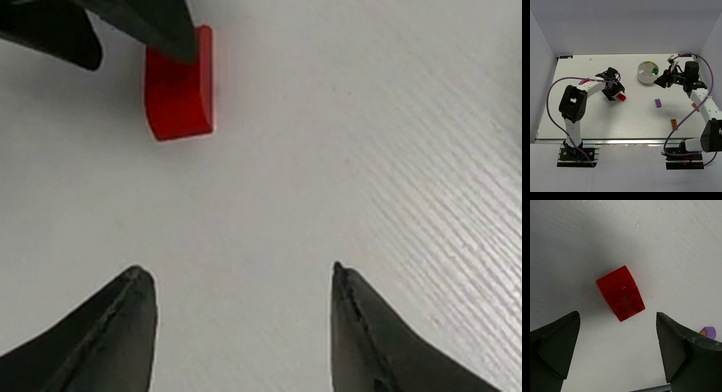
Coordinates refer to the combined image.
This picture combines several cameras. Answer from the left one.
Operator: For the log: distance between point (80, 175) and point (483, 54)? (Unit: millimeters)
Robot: Roughly 221 millimeters in a straight line.
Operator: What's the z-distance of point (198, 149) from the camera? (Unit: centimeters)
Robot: Maybe 41.4 centimeters.
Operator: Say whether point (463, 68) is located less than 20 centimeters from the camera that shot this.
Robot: no
